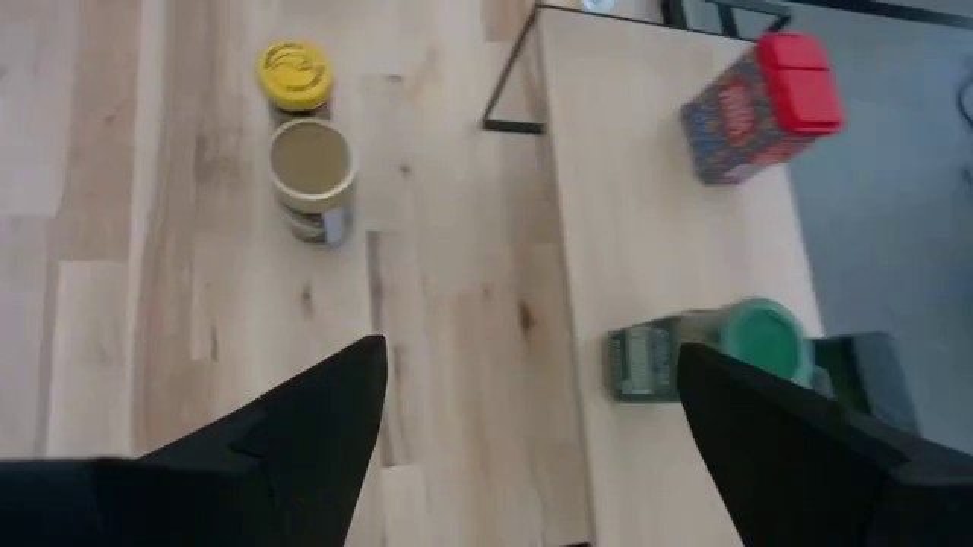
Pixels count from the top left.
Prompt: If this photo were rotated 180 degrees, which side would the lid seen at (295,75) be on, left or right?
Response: right

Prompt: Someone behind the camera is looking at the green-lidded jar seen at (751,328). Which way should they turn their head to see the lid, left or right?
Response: left

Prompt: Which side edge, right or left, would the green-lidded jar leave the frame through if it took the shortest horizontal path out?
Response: right

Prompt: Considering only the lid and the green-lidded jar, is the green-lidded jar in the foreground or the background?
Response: the foreground

